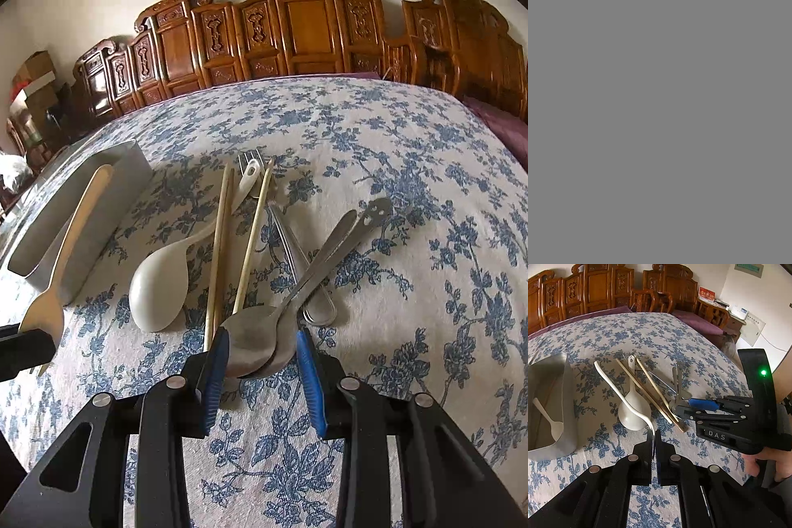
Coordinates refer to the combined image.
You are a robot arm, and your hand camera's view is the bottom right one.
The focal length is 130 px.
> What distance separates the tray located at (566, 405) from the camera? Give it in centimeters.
The tray located at (566, 405) sits about 14.7 centimeters away.
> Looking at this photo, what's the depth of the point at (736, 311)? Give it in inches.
Estimated at 46.5 inches.
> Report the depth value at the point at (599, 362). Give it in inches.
It's roughly 10.7 inches from the lens.
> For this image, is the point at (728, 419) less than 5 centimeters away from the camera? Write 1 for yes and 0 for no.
0
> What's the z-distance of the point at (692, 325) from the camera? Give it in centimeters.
The depth is 85.7 centimeters.
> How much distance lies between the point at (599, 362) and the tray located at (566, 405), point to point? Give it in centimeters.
They're about 15.9 centimeters apart.
